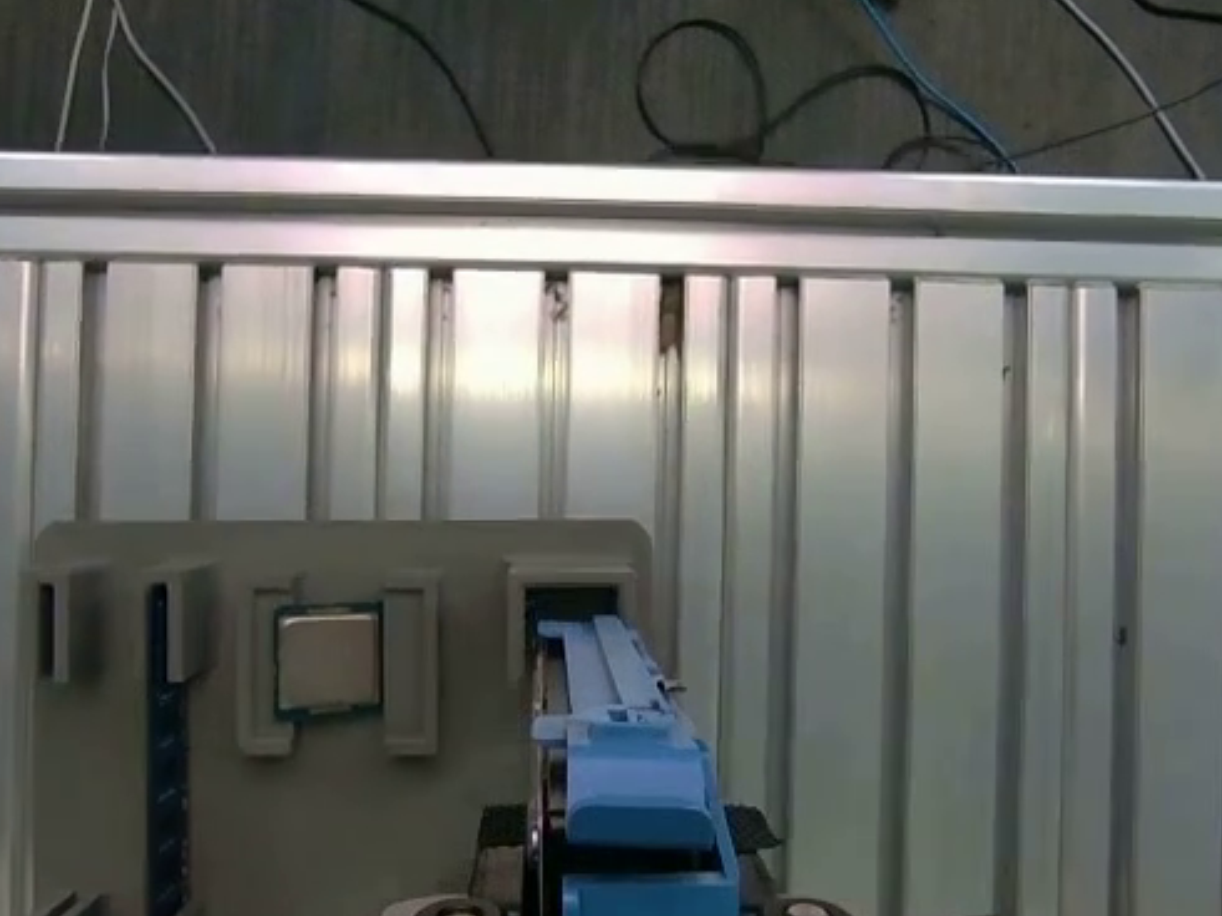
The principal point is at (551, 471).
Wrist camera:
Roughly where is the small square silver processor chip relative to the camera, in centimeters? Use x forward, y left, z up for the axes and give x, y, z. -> (32.0, 7.3, -5.7)
